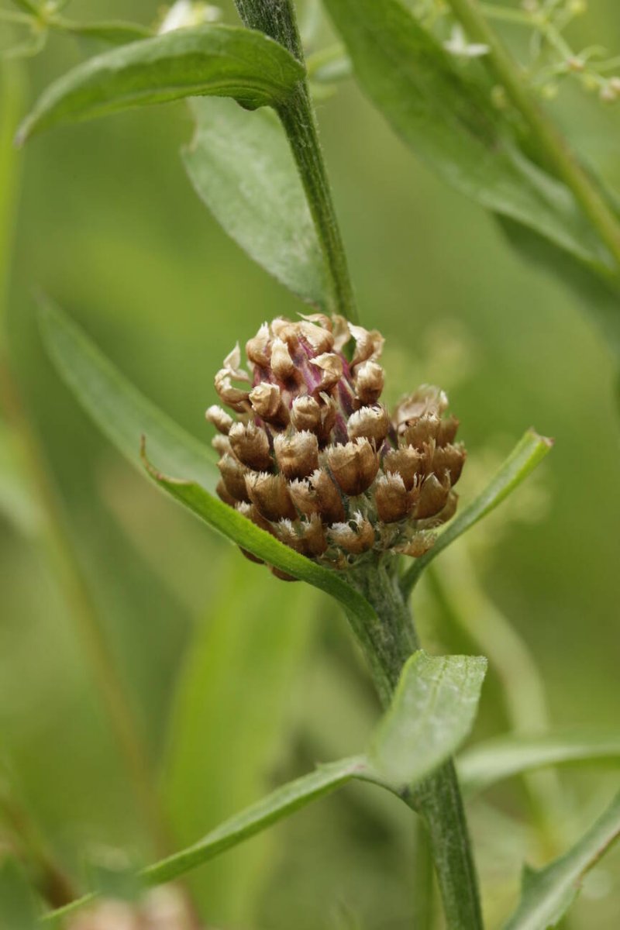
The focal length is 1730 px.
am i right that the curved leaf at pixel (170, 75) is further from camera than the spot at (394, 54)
Nope.

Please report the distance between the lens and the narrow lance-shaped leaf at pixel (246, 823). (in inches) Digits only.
5

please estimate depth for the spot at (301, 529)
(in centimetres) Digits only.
13

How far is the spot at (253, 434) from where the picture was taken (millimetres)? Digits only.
129

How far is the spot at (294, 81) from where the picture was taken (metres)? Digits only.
0.12

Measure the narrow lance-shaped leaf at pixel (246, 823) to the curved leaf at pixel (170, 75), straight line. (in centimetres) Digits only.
5

